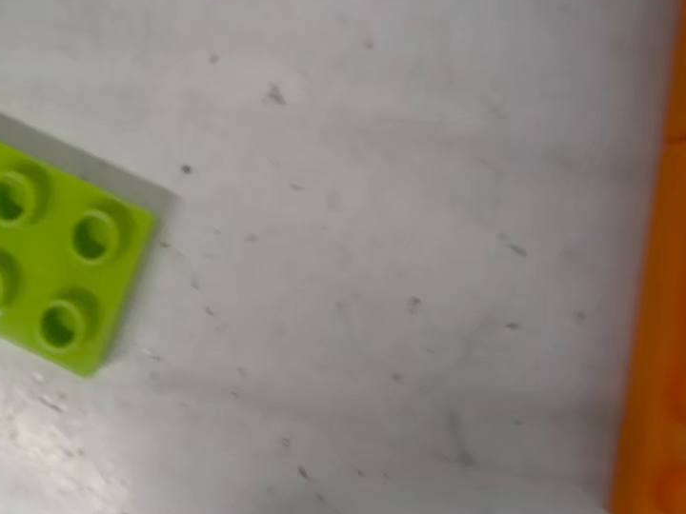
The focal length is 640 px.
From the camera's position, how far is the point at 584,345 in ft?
0.43

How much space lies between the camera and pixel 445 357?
5.08 inches

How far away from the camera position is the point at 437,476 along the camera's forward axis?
0.424 feet

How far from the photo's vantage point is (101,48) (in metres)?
0.12

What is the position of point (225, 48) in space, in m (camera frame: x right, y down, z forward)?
(-0.023, -0.036, 0.123)

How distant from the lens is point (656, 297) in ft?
0.41

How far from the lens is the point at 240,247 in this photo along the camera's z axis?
0.406 ft

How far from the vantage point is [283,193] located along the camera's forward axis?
4.91 inches

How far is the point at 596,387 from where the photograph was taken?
5.23 inches

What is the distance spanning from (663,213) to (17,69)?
11.9 cm

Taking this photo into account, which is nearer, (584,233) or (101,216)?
(101,216)

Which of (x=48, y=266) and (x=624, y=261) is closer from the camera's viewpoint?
(x=48, y=266)

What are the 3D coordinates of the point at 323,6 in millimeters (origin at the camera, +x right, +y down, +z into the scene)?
(-5, -42, 125)

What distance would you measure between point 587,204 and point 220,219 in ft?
0.22

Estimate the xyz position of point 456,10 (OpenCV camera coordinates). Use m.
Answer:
(0.018, -0.040, 0.128)

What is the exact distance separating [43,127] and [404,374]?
0.08 m

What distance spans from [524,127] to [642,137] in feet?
0.07

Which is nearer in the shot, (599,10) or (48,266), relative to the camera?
(48,266)

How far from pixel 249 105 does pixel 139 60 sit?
22mm

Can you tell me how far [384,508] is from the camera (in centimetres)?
12.8

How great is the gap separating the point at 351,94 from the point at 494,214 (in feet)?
0.11
